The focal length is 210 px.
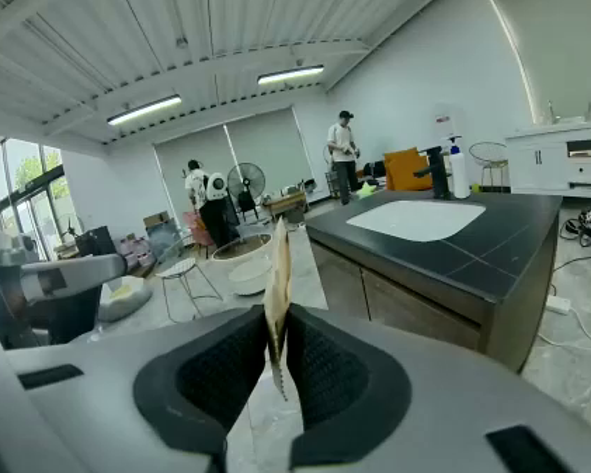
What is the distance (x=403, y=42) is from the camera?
7.796ft

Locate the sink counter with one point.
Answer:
[485, 247]

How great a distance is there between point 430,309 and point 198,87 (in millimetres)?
4233

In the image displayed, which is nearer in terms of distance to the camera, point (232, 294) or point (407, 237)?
point (407, 237)

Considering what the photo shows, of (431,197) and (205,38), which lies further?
(205,38)

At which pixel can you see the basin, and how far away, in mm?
(414, 215), 694 mm

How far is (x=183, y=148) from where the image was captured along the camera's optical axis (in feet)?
13.767

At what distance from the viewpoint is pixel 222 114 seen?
419.0cm

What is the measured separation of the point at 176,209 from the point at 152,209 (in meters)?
0.581

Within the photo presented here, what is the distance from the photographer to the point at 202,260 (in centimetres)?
348.1

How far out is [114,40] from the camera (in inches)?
45.21

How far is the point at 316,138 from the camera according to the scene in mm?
4958

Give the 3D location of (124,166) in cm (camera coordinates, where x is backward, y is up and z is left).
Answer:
(-382.2, 150.9, 395.8)

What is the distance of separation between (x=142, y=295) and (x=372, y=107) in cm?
510.1

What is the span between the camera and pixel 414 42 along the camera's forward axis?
7.298ft

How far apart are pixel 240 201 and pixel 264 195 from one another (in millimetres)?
669

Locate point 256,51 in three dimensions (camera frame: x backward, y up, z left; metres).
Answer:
(-2.390, 2.732, 0.544)

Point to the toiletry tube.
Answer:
[277,263]

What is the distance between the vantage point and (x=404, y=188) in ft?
7.047

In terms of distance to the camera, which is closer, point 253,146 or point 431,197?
point 431,197
